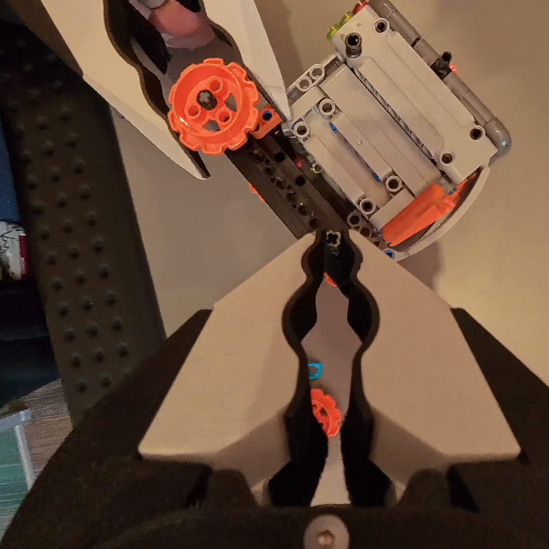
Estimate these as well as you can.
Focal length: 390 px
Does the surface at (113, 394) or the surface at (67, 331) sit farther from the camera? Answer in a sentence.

That's the surface at (67, 331).

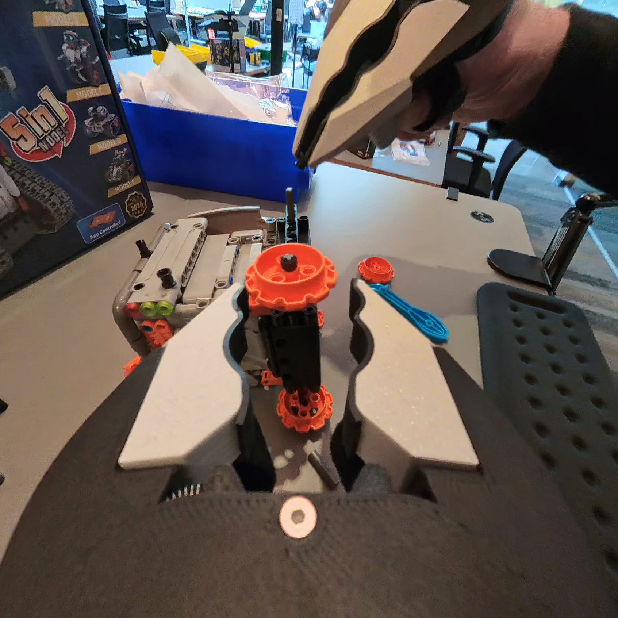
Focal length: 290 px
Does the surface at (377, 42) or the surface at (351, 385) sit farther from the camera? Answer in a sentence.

That's the surface at (377, 42).

